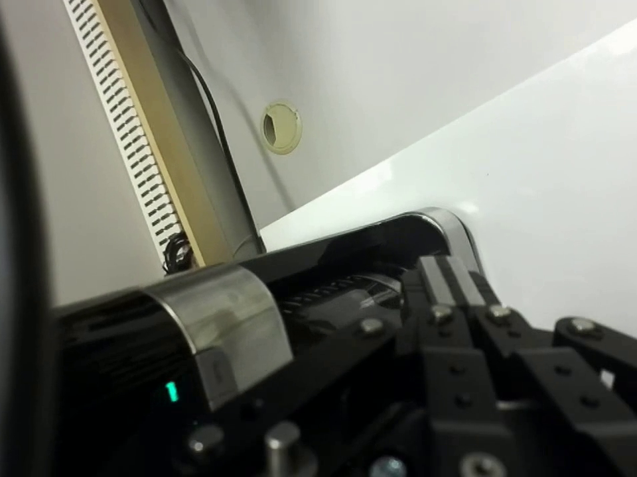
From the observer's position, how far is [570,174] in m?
0.33

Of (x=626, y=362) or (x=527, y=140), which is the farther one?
(x=527, y=140)

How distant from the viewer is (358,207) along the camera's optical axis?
446 mm

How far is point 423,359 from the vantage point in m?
0.10

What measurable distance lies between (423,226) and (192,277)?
0.20 metres

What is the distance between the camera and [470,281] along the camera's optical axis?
149 millimetres

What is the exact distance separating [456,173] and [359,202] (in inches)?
3.79

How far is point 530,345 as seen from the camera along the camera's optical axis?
0.11 metres

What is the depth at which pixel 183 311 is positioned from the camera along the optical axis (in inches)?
6.91

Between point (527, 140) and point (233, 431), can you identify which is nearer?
point (233, 431)

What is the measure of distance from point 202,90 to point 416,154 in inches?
17.79

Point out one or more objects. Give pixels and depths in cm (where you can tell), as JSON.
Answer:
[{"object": "silver band", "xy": [226, 324]}, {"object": "green light", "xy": [172, 392], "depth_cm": 16.1}]

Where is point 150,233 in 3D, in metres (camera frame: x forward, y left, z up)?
(0.648, 0.216, 0.006)

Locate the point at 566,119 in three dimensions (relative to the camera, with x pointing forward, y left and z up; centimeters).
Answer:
(33.1, -17.5, 8.4)

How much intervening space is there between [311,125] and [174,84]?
0.749ft

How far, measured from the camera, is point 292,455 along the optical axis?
86 mm

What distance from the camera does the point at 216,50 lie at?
2.337 feet

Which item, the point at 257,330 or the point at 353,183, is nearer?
the point at 257,330
